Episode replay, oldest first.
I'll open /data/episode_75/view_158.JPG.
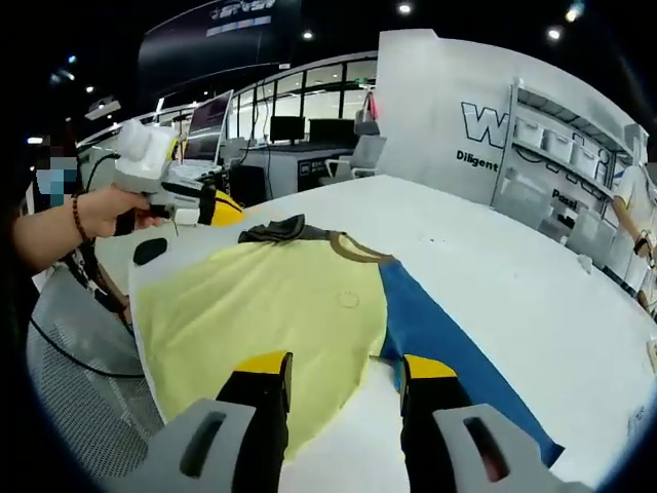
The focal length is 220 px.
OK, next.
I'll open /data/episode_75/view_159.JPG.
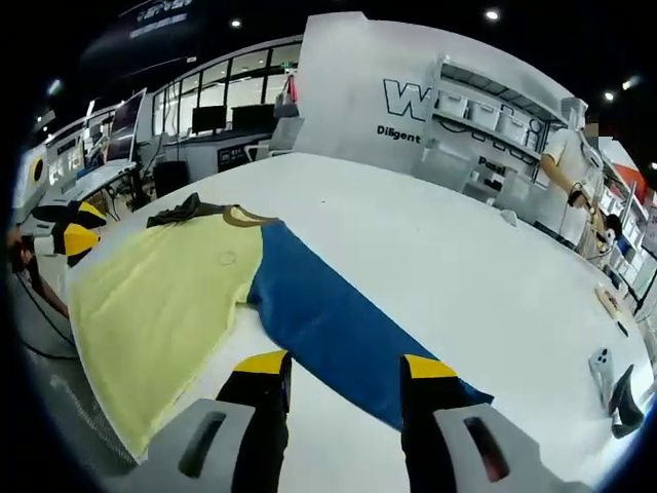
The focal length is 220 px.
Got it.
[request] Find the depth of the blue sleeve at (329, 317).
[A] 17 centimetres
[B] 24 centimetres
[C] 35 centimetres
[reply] B
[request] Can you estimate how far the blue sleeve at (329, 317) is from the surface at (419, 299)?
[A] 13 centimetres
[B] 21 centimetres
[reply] A
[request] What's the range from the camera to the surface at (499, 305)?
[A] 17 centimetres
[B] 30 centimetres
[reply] B
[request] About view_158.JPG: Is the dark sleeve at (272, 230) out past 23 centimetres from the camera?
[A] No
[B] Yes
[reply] B
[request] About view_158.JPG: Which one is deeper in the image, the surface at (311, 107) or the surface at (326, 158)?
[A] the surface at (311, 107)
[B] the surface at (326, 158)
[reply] A
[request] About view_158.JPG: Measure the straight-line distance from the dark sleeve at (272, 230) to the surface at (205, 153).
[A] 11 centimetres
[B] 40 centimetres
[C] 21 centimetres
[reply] B
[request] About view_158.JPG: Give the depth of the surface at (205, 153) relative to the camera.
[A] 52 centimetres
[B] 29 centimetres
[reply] A
